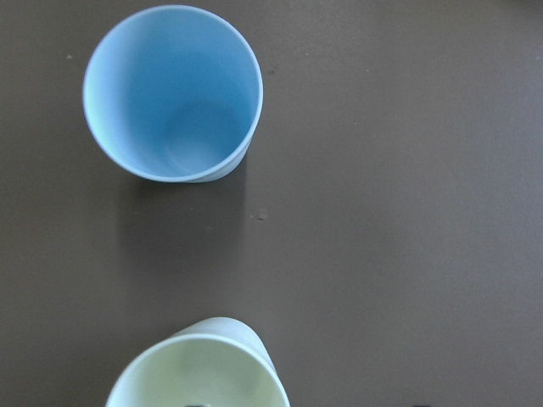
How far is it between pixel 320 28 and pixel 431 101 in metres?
0.086

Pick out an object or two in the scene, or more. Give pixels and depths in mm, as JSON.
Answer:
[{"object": "blue cup", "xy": [170, 94], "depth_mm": 232}]

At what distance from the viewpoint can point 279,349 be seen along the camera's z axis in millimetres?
239

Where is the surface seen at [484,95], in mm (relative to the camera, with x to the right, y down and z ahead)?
(138, -70, 255)

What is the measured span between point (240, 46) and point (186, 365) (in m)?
0.175

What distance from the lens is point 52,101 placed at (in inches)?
9.81

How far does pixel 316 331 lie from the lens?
0.241m

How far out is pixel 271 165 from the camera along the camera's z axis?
0.816 feet

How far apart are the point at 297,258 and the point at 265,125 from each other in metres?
0.086

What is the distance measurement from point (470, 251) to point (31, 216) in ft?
0.901

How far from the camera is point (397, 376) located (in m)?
0.240

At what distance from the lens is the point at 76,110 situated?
0.817 feet

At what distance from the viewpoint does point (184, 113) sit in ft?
0.812

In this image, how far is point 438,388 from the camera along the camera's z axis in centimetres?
24.0

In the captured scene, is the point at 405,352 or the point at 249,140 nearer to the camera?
the point at 249,140

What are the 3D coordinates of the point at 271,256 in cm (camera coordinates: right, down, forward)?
(-0.1, 3.4, 24.4)

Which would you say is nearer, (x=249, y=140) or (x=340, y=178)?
(x=249, y=140)
